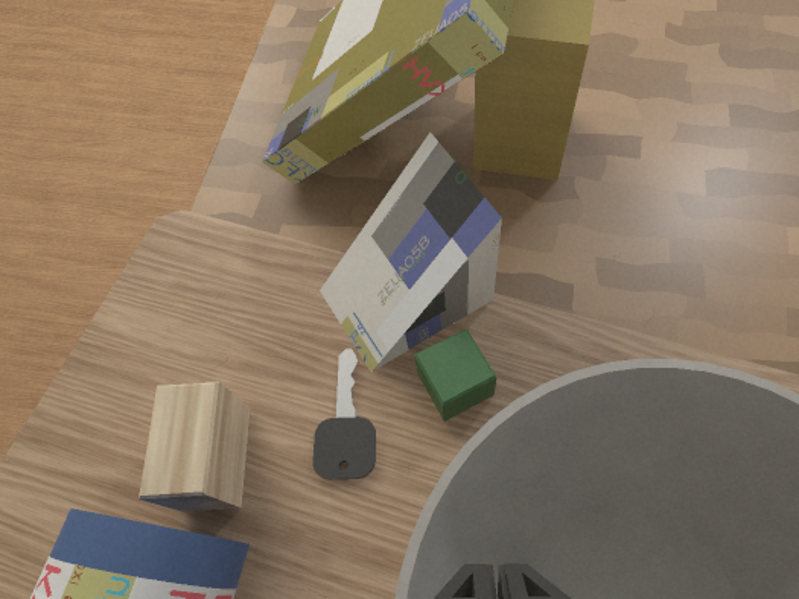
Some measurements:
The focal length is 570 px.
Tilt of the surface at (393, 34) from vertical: 48 deg
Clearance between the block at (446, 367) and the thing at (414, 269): 1.3 centimeters
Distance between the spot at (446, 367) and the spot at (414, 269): 4.3 centimeters
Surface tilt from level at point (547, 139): 90 deg
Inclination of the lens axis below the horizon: 62 deg
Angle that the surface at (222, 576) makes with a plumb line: 13 deg
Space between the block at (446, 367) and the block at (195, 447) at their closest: 7.5 centimeters
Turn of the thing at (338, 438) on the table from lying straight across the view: 90 deg
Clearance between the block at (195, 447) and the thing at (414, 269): 5.3 centimeters
